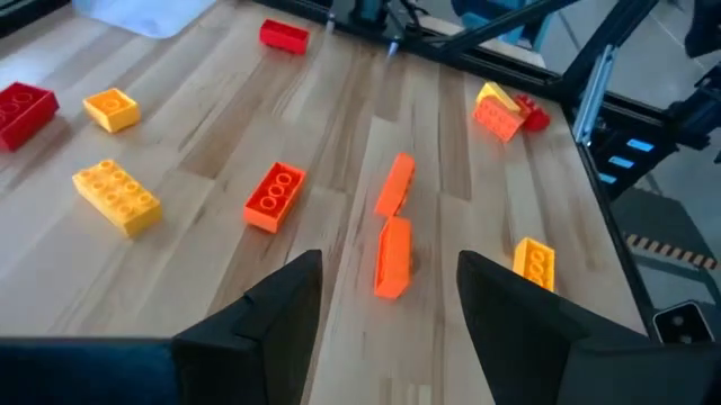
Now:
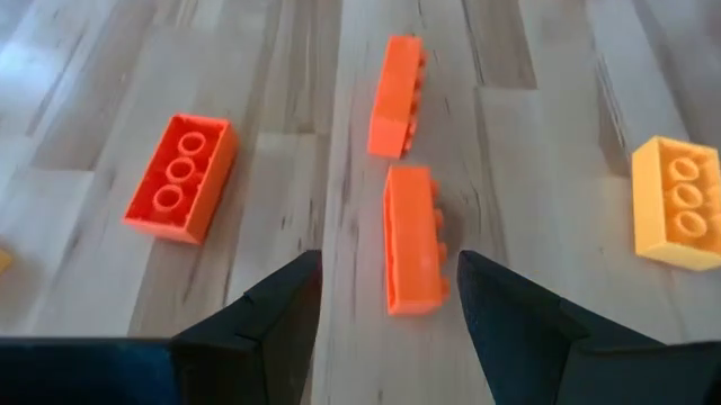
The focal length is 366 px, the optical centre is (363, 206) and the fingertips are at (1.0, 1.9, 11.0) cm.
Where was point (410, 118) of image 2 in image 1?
[403, 196]
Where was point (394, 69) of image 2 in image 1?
[399, 168]
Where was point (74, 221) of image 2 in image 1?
[201, 204]
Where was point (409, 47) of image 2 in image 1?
[409, 160]
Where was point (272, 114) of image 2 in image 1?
[322, 177]
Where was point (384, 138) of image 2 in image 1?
[386, 204]
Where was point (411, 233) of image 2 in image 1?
[397, 250]
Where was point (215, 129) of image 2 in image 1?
[297, 175]
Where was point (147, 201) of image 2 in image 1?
[257, 201]
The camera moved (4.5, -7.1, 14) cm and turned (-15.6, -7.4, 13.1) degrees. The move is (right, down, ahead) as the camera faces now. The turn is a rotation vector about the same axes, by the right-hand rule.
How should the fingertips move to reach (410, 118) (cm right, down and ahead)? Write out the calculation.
In image 1: (403, 196)
Lens distortion: small
Corrected for the turn = (403, 196) rotated by (15.6, 7.4, -13.1) degrees = (439, 77)
Shift in y = 77 − 118 = -41 px
Pixels from centre = 77 − 206 = -129 px
Depth = (focal length × move down − pixels from centre × move ahead) ÷ shift = (366 × (-7.1) − (-129) × 14) ÷ (-41) = (-2598.6 − (-1806)) ÷ (-41) = -792.6 ÷ (-41) = 19.3 cm
Right of the camera = (x − centre x) × depth ÷ focal length = (410 − 363) × 19.3 ÷ 366 = 2.5 cm
Down from the camera = (y − centre y) × depth ÷ focal length = (118 − 206) × 19.3 ÷ 366 = -4.6 cm
From the fingertips = (right, down, depth) − fingertips = (2.5, -4.6, 19.3) − (1.0, 1.9, 11.0) = (1.5, -6.5, 8.3) cm
Would the fingertips close on that exact spot? no
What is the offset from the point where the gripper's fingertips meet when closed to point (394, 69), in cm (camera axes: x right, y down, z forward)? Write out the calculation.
In image 1: (399, 168)
Lens distortion: small
Corrected for the turn = (399, 168) rotated by (15.6, 7.4, -13.1) degrees = (429, 47)
Shift in x = 429 − 394 = 35 px
Pixels from centre = 429 − 363 = 66 px
Depth = (focal length × move right − pixels from centre × move ahead) ÷ shift = (366 × 4.5 − 66 × 14) ÷ 35 = (1647 − 924) ÷ 35 = 723 ÷ 35 = 20.7 cm
Right of the camera = (x − centre x) × depth ÷ focal length = (394 − 363) × 20.7 ÷ 366 = 1.8 cm
Down from the camera = (y − centre y) × depth ÷ focal length = (69 − 206) × 20.7 ÷ 366 = -7.7 cm
From the fingertips = (right, down, depth) − fingertips = (1.8, -7.7, 20.7) − (1.0, 1.9, 11.0) = (0.8, -9.6, 9.7) cm
Would the fingertips close on that exact spot? no
